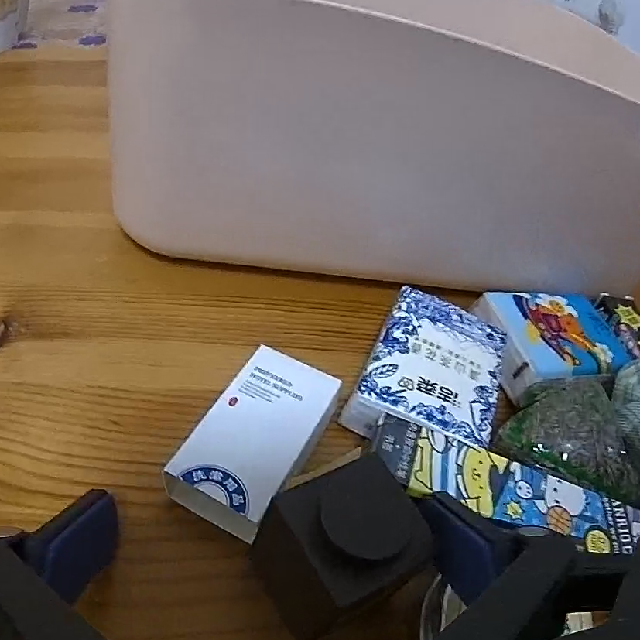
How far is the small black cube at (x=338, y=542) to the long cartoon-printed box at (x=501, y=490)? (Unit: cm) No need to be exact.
About 7 cm
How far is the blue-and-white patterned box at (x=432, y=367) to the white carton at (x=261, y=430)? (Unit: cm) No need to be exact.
About 6 cm
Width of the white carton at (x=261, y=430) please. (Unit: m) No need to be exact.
About 0.03 m
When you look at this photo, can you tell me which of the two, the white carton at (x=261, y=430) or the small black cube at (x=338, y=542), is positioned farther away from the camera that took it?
The white carton
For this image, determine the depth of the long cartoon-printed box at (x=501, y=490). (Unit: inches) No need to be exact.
About 6 in
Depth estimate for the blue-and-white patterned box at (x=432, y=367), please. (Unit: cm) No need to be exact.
About 19 cm
